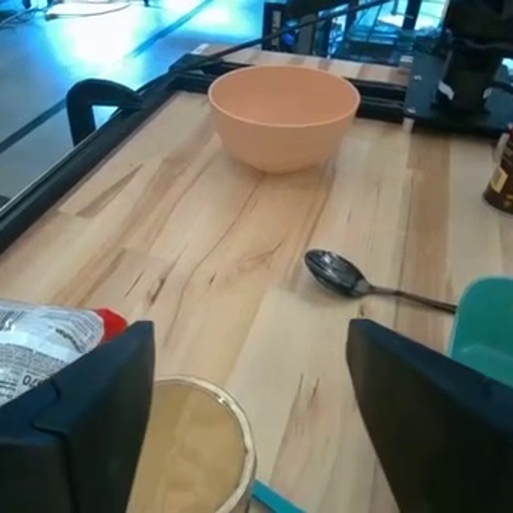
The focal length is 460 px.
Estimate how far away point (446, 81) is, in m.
0.533
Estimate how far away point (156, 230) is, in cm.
42.3
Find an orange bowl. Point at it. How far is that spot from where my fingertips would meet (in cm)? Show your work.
Where the fingertips would meet: at (259, 342), depth ≈ 11.0 cm
Orange bowl: at (285, 106), depth ≈ 52.3 cm
Forward = object depth - fingertip depth = 52.3 - 11.0 = 41.3 cm
Right of the fingertips ≈ 6.8 cm
Down from the fingertips ≈ -19.5 cm
Distance = √(forward² + right² + down²) = √(41.3² + 6.8² + (-19.5)²) = 46.2 cm
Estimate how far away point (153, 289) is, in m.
0.367
